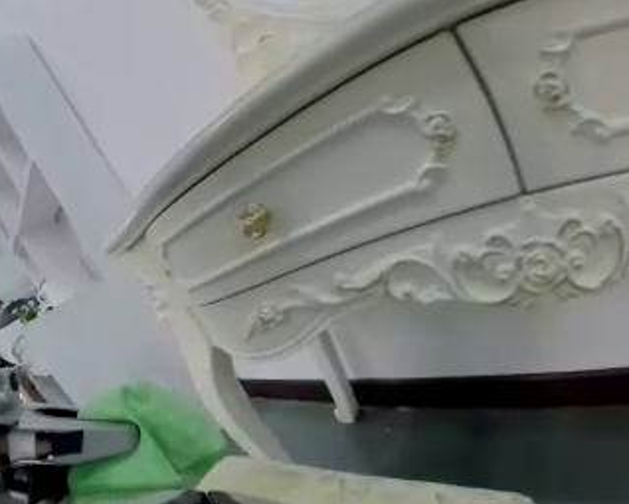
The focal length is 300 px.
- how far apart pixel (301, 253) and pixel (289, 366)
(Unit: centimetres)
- Looks like 84.8 centimetres.
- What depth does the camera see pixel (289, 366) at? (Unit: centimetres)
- Roughly 104.2 centimetres from the viewpoint.
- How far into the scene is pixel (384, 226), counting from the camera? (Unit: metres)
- 0.274 metres from the camera.
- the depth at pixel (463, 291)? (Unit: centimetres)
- Looks like 26.5 centimetres.
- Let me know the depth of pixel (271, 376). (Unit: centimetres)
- Close to 111.0 centimetres.
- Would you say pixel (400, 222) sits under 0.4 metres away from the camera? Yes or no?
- yes
